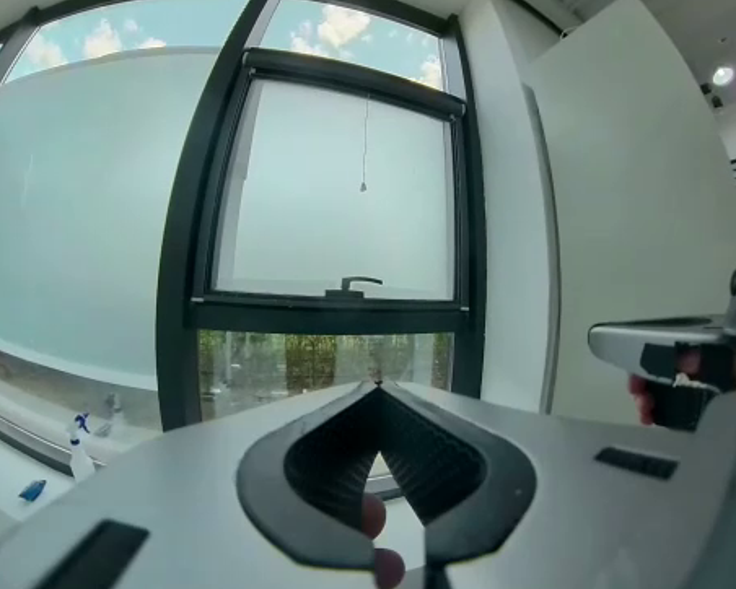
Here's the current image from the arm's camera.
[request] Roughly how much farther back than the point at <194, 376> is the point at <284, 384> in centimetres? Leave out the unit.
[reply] 13.0
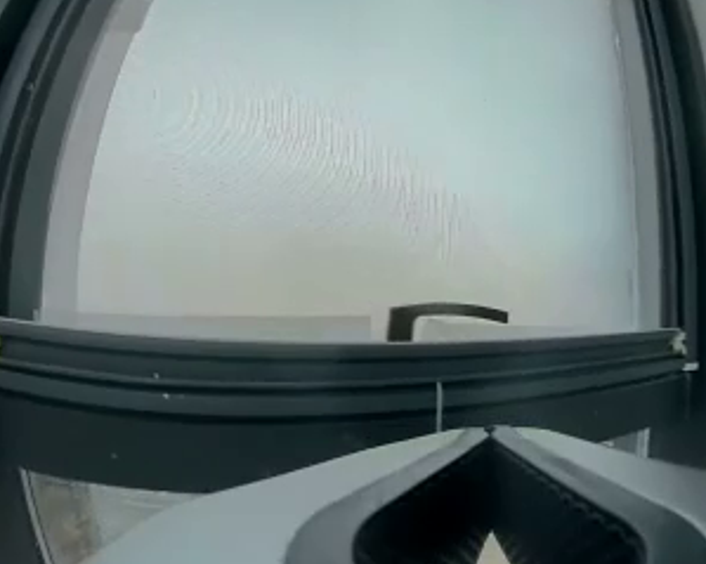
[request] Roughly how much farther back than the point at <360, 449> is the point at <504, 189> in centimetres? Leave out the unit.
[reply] 9.1
